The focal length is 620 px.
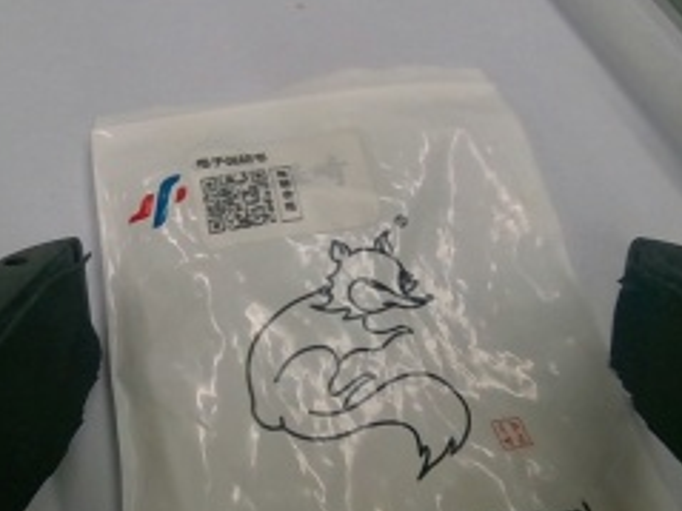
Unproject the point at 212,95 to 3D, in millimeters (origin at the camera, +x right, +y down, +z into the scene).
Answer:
(-26, -32, 121)

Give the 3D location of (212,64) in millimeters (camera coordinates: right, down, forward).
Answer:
(-26, -39, 124)

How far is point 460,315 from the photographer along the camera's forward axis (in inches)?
4.17

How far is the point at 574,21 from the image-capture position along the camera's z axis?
0.445 feet

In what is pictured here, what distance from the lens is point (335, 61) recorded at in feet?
0.415

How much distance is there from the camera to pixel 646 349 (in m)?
0.084

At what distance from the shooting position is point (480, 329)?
0.105 meters

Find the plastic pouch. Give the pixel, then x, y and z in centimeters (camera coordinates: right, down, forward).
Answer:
(363, 358), at (0.3, 1.7, 10.1)

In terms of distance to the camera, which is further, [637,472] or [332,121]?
[332,121]

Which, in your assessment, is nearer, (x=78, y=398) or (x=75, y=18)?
(x=78, y=398)

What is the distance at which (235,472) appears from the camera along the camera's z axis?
3.63 inches

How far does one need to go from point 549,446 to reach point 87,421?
0.071 metres

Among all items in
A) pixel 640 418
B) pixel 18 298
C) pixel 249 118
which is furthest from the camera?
pixel 249 118

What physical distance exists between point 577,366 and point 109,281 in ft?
0.258

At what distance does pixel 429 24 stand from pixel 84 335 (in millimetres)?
94

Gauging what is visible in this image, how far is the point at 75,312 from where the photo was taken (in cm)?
8.1

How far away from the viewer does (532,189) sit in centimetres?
11.7
